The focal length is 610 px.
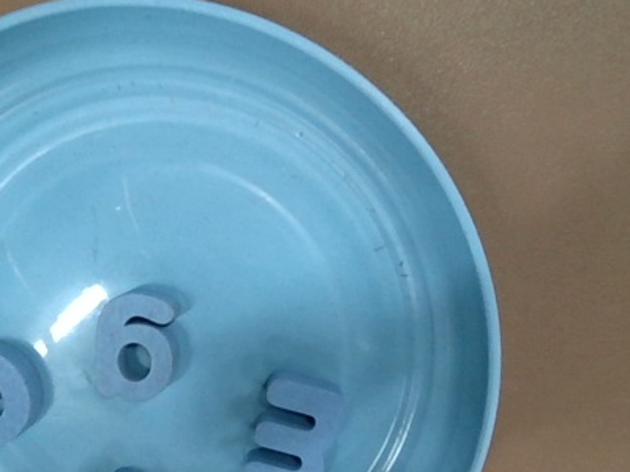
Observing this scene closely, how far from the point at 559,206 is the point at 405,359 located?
0.066 meters

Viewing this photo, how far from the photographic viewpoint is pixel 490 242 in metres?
0.188

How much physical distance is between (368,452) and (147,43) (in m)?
0.134

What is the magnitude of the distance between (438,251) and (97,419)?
117mm

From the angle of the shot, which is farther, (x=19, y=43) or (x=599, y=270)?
(x=599, y=270)

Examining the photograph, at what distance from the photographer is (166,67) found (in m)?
0.173

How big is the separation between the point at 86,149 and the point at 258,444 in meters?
0.103

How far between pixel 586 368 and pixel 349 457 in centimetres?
7.9

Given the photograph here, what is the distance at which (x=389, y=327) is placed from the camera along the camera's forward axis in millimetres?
181

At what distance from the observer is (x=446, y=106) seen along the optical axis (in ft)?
0.608

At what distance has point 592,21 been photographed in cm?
18.3

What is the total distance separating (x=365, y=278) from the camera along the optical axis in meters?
0.181

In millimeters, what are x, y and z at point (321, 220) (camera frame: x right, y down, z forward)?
(2, -4, 181)

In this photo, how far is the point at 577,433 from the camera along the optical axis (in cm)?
19.3

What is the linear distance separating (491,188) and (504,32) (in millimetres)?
45

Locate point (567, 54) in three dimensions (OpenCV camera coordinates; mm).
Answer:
(73, -53, 184)

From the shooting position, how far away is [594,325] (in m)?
0.190

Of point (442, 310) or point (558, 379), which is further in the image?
point (558, 379)

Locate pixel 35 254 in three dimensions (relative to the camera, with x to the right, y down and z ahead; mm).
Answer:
(-86, 6, 185)

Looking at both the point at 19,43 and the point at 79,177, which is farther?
the point at 79,177

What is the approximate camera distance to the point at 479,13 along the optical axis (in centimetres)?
18.3
